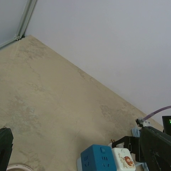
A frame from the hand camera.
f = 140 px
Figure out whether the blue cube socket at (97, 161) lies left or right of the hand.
right

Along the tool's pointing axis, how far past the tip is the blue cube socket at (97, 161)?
5.5in

